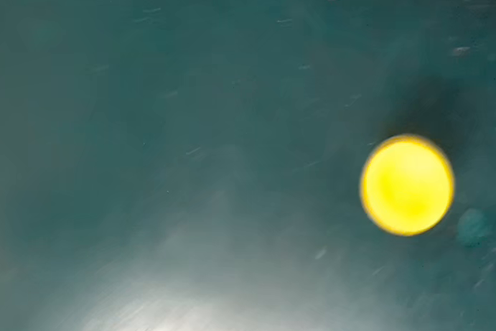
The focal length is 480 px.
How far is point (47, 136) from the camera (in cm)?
26.6
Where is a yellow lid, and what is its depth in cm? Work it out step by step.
Location: (408, 176)
Opposite edges: (361, 185), (453, 185)
Size in the image = 453 − 361 = 92 px
Physical size ≈ 3.3 cm
Distance from the camera = focal length × physical size ÷ size in the image = 480 × 3.3 ÷ 92 = 17.2 cm
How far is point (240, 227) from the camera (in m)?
0.240
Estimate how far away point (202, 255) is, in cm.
24.4
